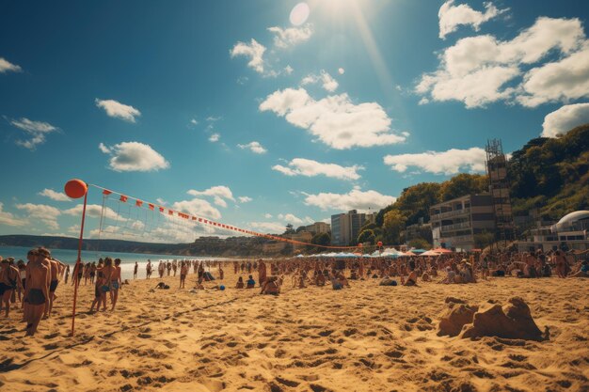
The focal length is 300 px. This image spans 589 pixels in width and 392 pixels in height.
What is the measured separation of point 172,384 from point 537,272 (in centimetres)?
1485

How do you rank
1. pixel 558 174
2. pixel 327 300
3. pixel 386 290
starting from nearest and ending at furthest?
1. pixel 327 300
2. pixel 386 290
3. pixel 558 174

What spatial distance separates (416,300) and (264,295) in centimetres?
471

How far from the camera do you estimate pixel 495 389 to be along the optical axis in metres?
2.71

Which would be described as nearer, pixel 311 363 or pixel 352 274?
pixel 311 363

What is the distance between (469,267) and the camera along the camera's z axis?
11.6m

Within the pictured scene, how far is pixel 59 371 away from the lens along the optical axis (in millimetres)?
3438

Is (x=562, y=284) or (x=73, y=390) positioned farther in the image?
(x=562, y=284)

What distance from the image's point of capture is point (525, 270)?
12578 mm

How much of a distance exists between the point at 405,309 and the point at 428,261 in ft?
56.1

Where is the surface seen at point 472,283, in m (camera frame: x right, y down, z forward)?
(6.72, 3.30, 11.23)

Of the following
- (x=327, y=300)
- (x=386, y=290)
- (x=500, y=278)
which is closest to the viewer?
(x=327, y=300)

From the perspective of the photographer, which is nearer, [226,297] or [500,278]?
[226,297]

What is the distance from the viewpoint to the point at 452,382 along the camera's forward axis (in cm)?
291

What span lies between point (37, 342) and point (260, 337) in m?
3.31

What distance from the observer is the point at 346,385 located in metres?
3.07

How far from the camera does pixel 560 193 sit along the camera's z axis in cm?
4450

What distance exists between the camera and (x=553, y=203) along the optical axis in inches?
1670

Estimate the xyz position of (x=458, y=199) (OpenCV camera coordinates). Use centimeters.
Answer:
(2321, 53, 4212)

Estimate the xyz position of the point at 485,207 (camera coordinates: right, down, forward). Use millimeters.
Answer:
(25316, 1500, 39594)

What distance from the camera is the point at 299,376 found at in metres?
3.37

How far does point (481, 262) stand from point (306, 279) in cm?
829

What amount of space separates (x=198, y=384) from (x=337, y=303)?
16.6 ft
